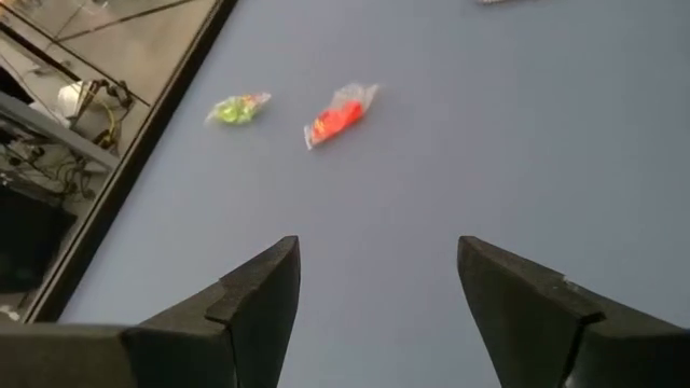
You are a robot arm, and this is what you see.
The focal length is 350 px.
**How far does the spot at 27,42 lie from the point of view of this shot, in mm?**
2603mm, roughly.

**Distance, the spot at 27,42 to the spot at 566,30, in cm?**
363.1cm or so.

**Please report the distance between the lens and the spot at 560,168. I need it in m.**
Roughly 0.206m from the viewpoint.

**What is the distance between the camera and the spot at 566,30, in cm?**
It's roughly 25.0cm from the lens.

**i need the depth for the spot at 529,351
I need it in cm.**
About 7.1cm from the camera.

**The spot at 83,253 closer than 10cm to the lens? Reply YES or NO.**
NO

